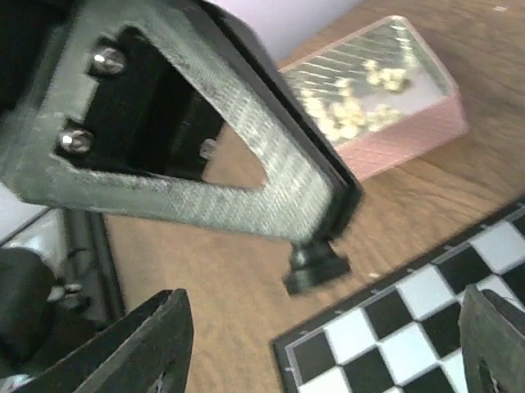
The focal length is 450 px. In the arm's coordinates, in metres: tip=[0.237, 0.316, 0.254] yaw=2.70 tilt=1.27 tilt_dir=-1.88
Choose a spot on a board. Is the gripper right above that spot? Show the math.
Board: pixel (374, 363)
Spot straight below the gripper: below the image
Offset right in the image ≈ -0.055 m
Offset up in the image ≈ 0.076 m
Image right, in the arm's axes = (cos(yaw), sin(yaw)) = (cos(2.70), sin(2.70)) = (-0.904, 0.427)
Image up, in the arm's axes = (-sin(yaw), cos(yaw)) = (-0.427, -0.904)
Move = offset right * image right + offset up * image up = -0.055 * (-0.904, 0.427) + 0.076 * (-0.427, -0.904) = (0.017, -0.092) m
New position = tip + move = (0.237, 0.316) + (0.017, -0.092) = (0.254, 0.224) m
Distance to move = sqrt(0.017^2 + (-0.092)^2) = 0.094 m
Lined up (within 0.02 m)? 0.094 >= 0.02, so no
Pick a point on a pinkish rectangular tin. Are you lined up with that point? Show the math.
Pinkish rectangular tin: pixel (378, 91)
Spot straight below the gripper: below the image
Offset right in the image ≈ -0.025 m
Offset up in the image ≈ 0.375 m
Image right, in the arm's axes = (cos(yaw), sin(yaw)) = (cos(2.70), sin(2.70)) = (-0.904, 0.427)
Image up, in the arm's axes = (-sin(yaw), cos(yaw)) = (-0.427, -0.904)
Move = offset right * image right + offset up * image up = -0.025 * (-0.904, 0.427) + 0.375 * (-0.427, -0.904) = (-0.138, -0.350) m
New position = tip + move = (0.237, 0.316) + (-0.138, -0.350) = (0.099, -0.034) m
Distance to move = sqrt((-0.138)^2 + (-0.350)^2) = 0.376 m
Lined up (within 0.02 m)? 0.376 >= 0.02, so no
